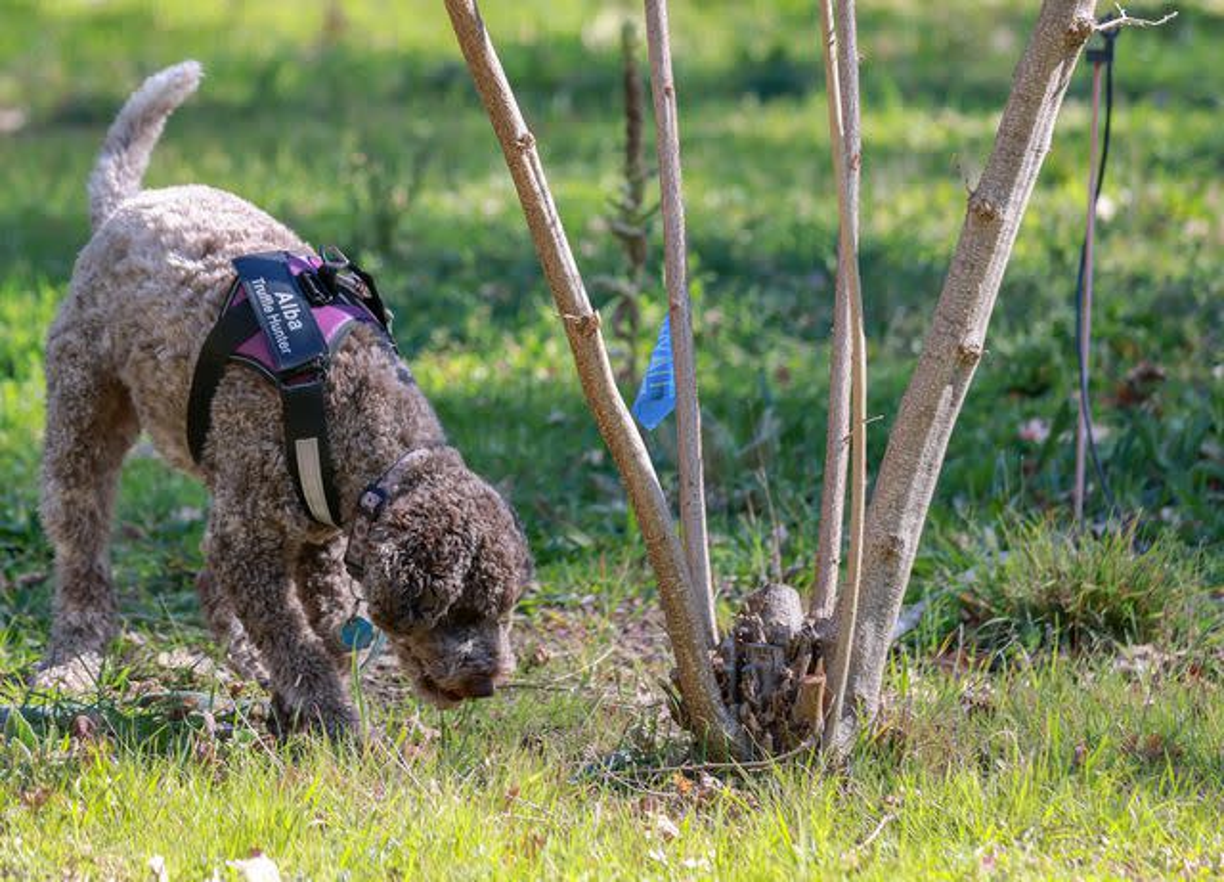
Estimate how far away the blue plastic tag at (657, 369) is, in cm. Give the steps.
Opposite edges: (670, 323), (636, 421)
Actual size ≈ 23.0 cm
Size in the image = √((670 − 636)² + (421 − 323)²) = 104 px
Focal length ≈ 3190 px
Distance from the camera = focal length × actual size / size in the image = 3190 × 23.0 / 104 = 705.5 cm
